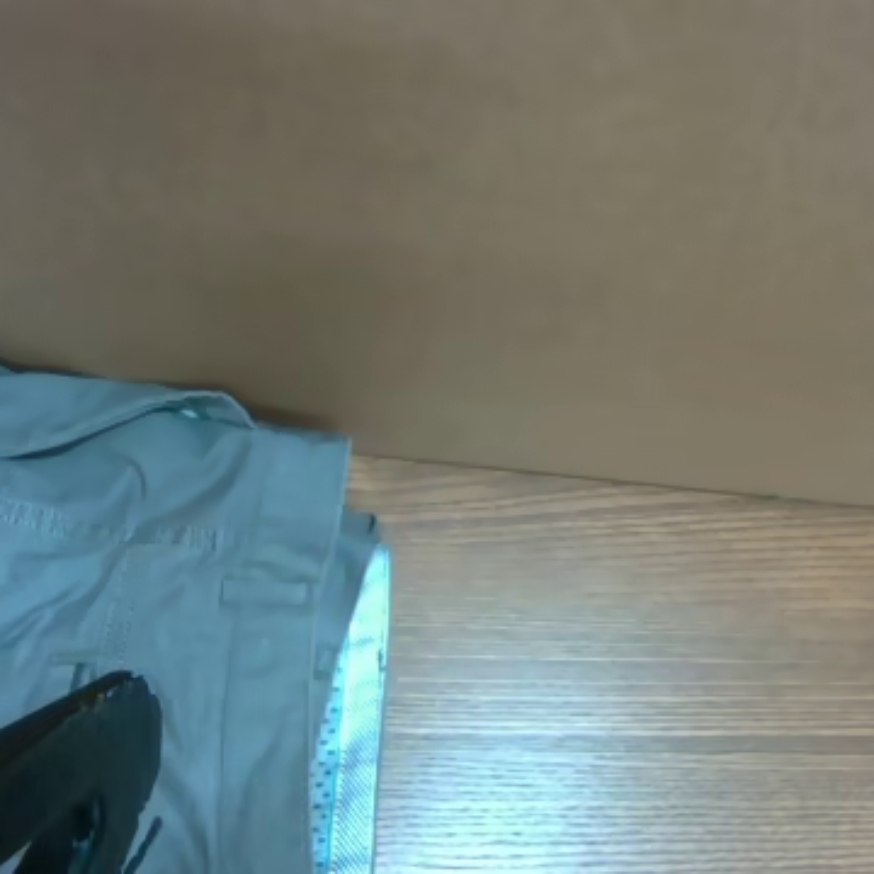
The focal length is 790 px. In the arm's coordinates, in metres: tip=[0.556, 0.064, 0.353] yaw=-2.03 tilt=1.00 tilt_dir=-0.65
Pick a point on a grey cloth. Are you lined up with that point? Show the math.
Grey cloth: at (40, 530)
Where the gripper would land if it went straight down: (330, 840)
Error right in the picture ≈ -0.150 m
Error up in the picture ≈ 0.121 m
Picture right, in the arm's axes = (cos(yaw), sin(yaw)) = (cos(-2.03), sin(-2.03)) = (-0.443, -0.896)
Picture up, in the arm's axes = (-sin(yaw), cos(yaw)) = (0.896, -0.443)
Move = error right × picture right + error up × picture up = -0.150 × (-0.443, -0.896) + 0.121 × (0.896, -0.443) = (0.175, 0.081) m
Target = tip + move = (0.556, 0.064) + (0.175, 0.081) = (0.731, 0.145) m
Length of the move = √(0.175² + 0.081²) = 0.193 m
Lined up (within 0.02 m)? 0.193 ≥ 0.02, so no
